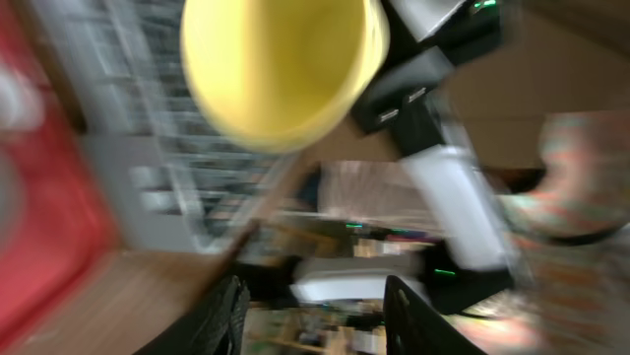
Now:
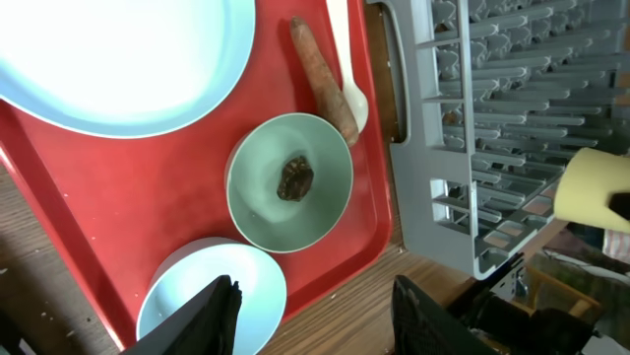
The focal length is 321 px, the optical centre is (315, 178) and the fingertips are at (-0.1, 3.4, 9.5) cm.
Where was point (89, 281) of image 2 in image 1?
out of view
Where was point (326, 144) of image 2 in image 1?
out of view
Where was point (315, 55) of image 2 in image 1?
out of view
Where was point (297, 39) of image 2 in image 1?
out of view
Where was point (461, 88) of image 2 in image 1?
[128, 67]
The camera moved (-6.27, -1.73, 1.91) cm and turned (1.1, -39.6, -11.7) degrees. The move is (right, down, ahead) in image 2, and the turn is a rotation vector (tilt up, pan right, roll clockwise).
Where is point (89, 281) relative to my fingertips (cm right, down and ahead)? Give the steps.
In image 1: out of view, so can't triangulate
Estimated depth ≈ 23.0 cm
Right of the camera ≈ -16.5 cm
Down from the camera ≈ 7.5 cm
From the fingertips = (right, down, depth) - fingertips = (-16.5, 7.5, 23.0) - (-0.1, 3.4, 9.5) = (-16.4, 4.1, 13.5) cm
Between the fingers? no
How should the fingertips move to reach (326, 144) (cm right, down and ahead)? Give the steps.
In image 1: out of view, so can't triangulate
Estimated depth ≈ 29.8 cm
Right of the camera = (x - centre x) · depth / focal length = (326 - 315) · 29.8 / 321 = 1.0 cm
Down from the camera = (y - centre y) · depth / focal length = (144 - 178) · 29.8 / 321 = -3.2 cm
From the fingertips = (right, down, depth) - fingertips = (1.0, -3.2, 29.8) - (-0.1, 3.4, 9.5) = (1.1, -6.6, 20.3) cm
Between the fingers? no
